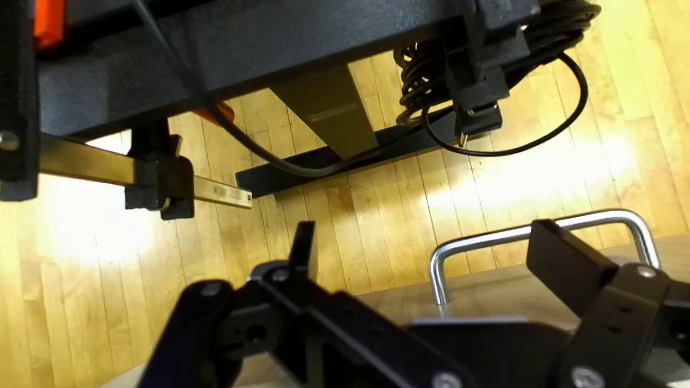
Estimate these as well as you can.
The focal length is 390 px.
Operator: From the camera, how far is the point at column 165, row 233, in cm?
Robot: Around 102.3 centimeters.
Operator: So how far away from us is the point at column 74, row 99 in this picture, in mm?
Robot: Around 189 millimeters.
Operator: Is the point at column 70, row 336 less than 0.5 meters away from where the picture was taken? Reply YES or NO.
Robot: NO.
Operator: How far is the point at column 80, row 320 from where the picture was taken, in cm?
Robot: Around 103.5 centimeters.
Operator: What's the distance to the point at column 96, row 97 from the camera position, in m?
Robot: Around 0.188 meters.
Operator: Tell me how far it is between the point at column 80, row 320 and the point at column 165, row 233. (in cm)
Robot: Around 32.5 centimeters.
